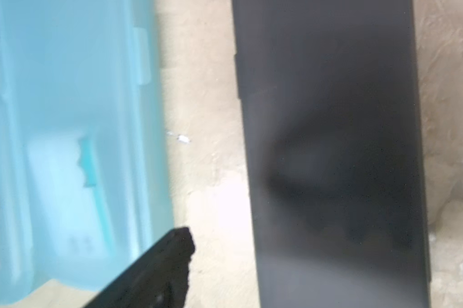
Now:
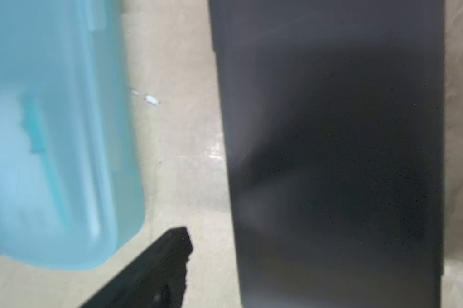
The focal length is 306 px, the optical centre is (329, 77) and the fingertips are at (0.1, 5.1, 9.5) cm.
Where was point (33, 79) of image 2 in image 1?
[88, 122]
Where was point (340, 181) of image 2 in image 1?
[341, 202]
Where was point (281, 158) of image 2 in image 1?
[292, 184]
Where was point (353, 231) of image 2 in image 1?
[354, 245]
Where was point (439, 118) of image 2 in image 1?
[415, 139]
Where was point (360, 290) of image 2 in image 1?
[362, 298]
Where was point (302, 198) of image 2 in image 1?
[310, 217]
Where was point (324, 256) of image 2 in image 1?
[331, 269]
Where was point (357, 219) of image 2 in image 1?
[357, 234]
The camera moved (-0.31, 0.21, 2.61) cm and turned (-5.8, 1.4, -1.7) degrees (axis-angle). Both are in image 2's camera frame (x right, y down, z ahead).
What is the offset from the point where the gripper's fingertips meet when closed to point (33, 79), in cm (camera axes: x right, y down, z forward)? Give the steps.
In image 1: (88, 122)
Lens distortion: small
With the camera's turn undone = (88, 122) rotated by (5.8, -1.4, 1.7) degrees = (77, 84)
Parallax in x = 77 - 33 = 44 px
Pixels from centre = 77 - 329 = -252 px
Depth = (focal length × move right - pixels from centre × move ahead) / parallax = (306 × (-0.31) - (-252) × 2.61) / 44 = (-94.86 - (-657.72)) / 44 = 562.86 / 44 = 12.8 cm
Right of the camera = (x - centre x) × depth / focal length = (33 - 329) × 12.8 / 306 = -12.4 cm
Down from the camera = (y - centre y) × depth / focal length = (79 - 77) × 12.8 / 306 = 0.1 cm
Offset = (right, down, depth) - fingertips = (-12.4, 0.1, 12.8) - (0.1, 5.1, 9.5) = (-12.5, -5.0, 3.3) cm
Would closing now pinch that exact spot? no
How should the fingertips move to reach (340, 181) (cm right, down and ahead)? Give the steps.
In image 1: (341, 202)
Lens distortion: small, but non-square pixels can throw off triangulation
Depth by eye ≈ 10.2 cm
Right of the camera ≈ 0.3 cm
Down from the camera ≈ 3.2 cm
Offset = (right, down, depth) - fingertips = (0.3, 3.2, 10.2) - (0.1, 5.1, 9.5) = (0.2, -1.9, 0.7) cm
Would closing now pinch that exact spot? maybe
